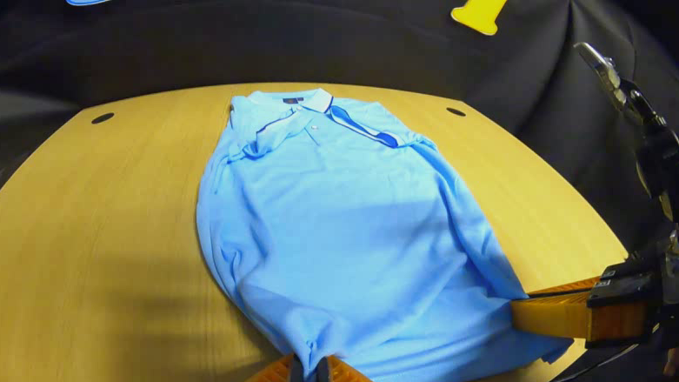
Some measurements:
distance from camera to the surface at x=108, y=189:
0.24 m.
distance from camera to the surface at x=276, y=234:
0.22 m.
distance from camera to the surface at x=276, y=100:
0.49 m.
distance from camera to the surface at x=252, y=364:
0.13 m.
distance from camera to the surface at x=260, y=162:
0.31 m.
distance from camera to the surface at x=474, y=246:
0.23 m.
